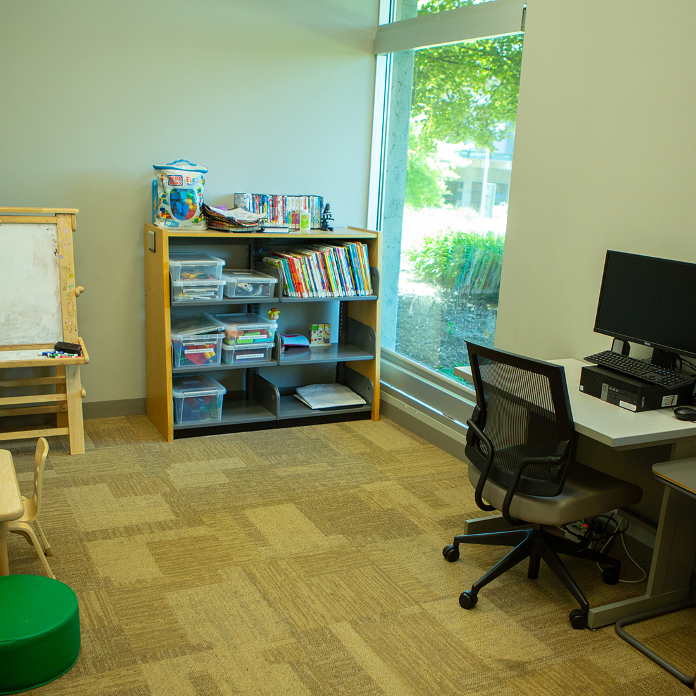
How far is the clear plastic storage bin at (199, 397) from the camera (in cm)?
475.0
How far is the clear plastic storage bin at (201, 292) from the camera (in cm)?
453.1
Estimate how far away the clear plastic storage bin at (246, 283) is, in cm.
471.9
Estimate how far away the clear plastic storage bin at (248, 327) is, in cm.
479.3
